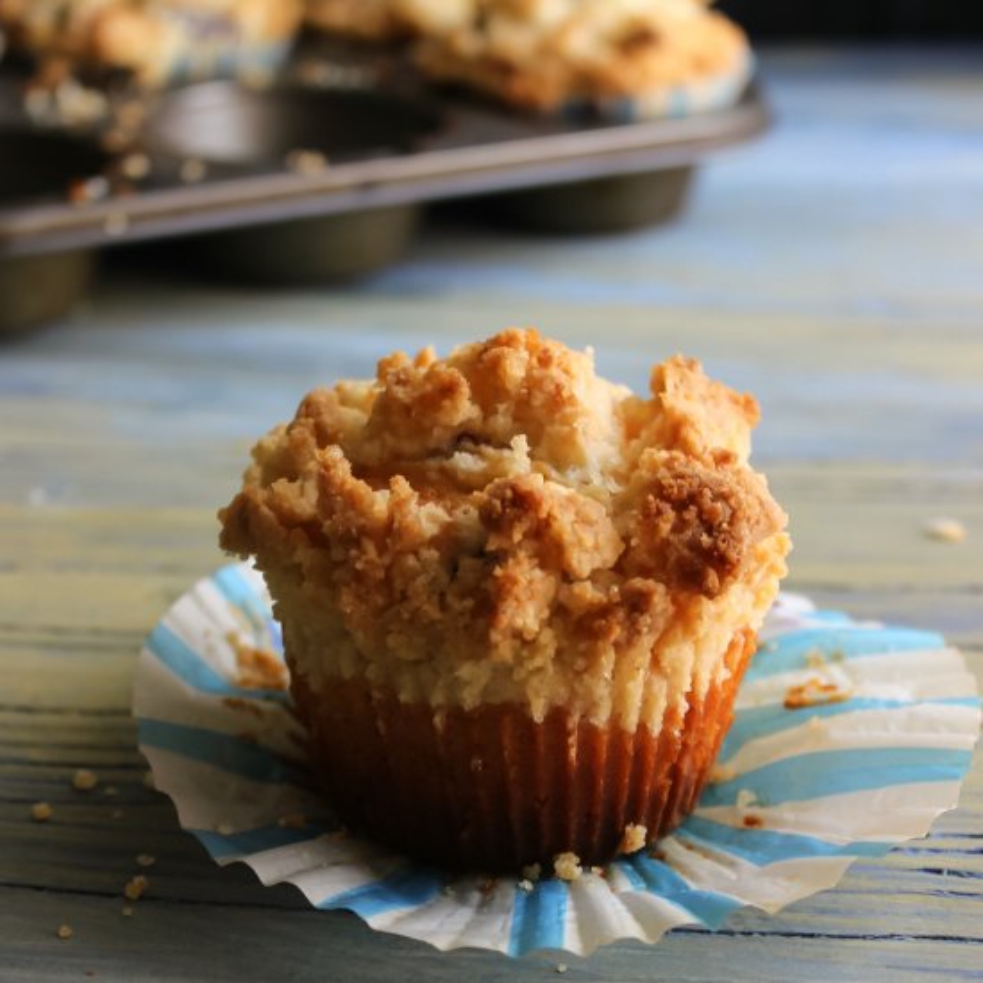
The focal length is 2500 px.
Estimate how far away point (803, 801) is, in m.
0.335
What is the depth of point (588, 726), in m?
0.318
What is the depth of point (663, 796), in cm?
33.0
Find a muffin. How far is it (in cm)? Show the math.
Position in the image: (515, 597)
Endpoints: (456, 351), (574, 865)
Size in pixels = sqrt((574 - 456)^2 + (865 - 351)^2) = 527 px
True size: about 6.8 cm
Depth = focal length * true size / size in pixels = 2500 * 6.8 / 527 = 32.3 cm
